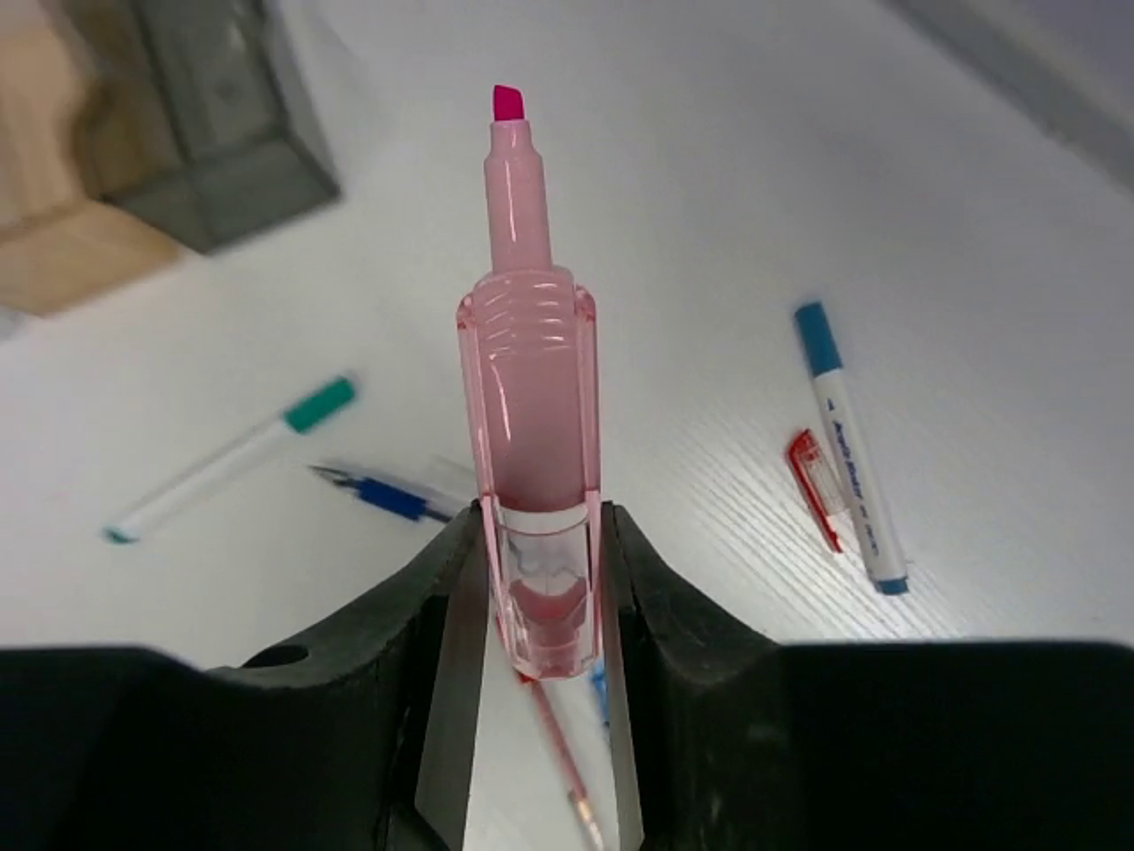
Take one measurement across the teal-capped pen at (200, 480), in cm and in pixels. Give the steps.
Physical span ≈ 13.0 cm
Endpoints: (108, 539), (354, 383)
Apparent span = √((354 − 108)² + (539 − 383)²) = 291 px
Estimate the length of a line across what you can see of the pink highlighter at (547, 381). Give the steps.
Physical span ≈ 2.7 cm
Endpoints: (465, 385), (596, 380)
Apparent span = √((596 − 465)² + (385 − 380)²) = 131 px
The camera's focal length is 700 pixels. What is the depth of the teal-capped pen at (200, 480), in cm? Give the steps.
Depth = focal length × physical span ÷ apparent span = 700 × 13.0 ÷ 291 = 31.3 cm
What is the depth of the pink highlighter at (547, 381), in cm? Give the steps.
Depth = focal length × physical span ÷ apparent span = 700 × 2.7 ÷ 131 = 14.4 cm
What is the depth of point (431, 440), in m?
0.301
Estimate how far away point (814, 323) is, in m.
0.287
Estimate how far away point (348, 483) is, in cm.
29.9
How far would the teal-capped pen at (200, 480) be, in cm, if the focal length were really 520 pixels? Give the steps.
Depth = focal length × physical span ÷ apparent span = 520 × 13.0 ÷ 291 = 23.2 cm
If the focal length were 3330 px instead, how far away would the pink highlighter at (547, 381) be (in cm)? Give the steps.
Depth = focal length × physical span ÷ apparent span = 3330 × 2.7 ÷ 131 = 68.6 cm
